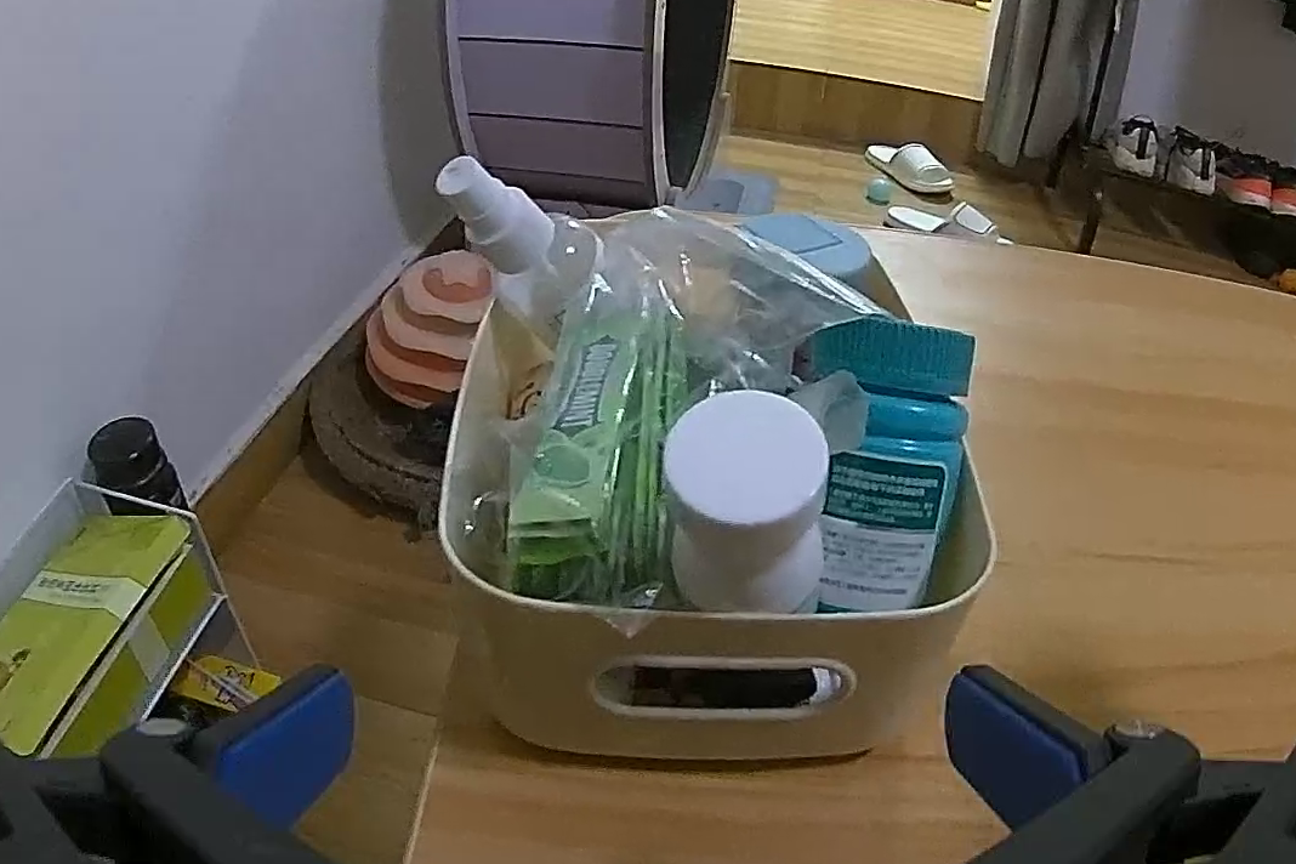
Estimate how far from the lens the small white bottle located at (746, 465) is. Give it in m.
The camera is 0.18m from the small white bottle located at (746, 465).
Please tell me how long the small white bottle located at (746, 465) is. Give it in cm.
About 5cm.
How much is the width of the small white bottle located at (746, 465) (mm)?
Around 30mm, I'd say.
